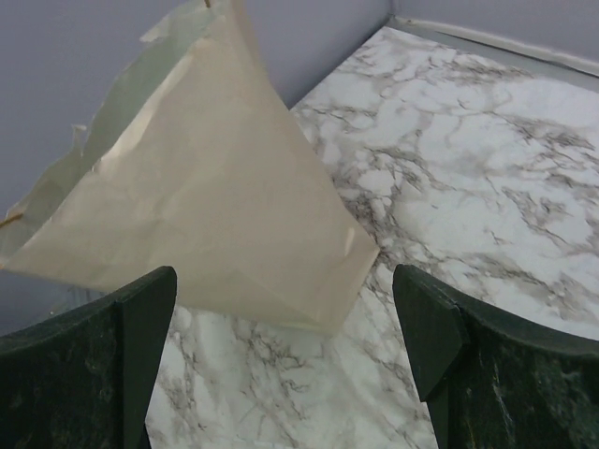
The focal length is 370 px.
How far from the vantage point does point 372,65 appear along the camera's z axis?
0.64 metres

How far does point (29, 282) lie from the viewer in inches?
26.13

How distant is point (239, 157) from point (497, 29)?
19.73 inches

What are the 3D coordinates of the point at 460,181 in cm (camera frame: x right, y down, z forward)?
(19.8, -5.6, 45.6)

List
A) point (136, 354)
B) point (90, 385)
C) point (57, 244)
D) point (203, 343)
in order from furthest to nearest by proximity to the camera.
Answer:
point (203, 343) → point (57, 244) → point (136, 354) → point (90, 385)

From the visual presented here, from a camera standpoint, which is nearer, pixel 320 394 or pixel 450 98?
pixel 320 394

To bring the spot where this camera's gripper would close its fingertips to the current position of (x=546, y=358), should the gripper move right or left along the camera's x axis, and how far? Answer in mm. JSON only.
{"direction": "right", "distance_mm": 47}

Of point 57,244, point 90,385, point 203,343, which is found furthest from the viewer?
point 203,343

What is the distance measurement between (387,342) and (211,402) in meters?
0.23

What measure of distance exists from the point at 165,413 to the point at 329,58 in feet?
2.15

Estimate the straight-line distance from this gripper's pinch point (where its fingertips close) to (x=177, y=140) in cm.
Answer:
12.1

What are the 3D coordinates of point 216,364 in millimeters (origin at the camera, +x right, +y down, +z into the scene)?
(-111, 182, 483)

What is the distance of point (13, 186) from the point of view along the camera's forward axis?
1.837ft

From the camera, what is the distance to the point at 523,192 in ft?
1.36

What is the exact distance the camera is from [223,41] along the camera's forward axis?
22.3 cm

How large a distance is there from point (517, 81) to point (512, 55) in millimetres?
56

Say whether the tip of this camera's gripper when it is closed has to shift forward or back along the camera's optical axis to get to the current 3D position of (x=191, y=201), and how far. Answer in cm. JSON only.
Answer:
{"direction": "forward", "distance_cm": 9.8}

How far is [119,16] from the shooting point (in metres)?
0.50

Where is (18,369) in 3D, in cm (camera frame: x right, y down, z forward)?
(-5.0, 2.5, 6.4)

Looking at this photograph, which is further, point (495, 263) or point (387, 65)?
point (387, 65)

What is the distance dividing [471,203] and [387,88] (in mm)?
263

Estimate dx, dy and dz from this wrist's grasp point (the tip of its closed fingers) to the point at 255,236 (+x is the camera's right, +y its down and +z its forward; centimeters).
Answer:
(-2.9, -1.0, 14.2)

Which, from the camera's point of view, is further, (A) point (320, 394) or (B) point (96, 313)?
(A) point (320, 394)

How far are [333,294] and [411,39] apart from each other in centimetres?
48.8

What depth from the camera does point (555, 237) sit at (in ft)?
1.23

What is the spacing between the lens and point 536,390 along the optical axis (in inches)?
2.43

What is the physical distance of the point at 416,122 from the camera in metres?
0.54
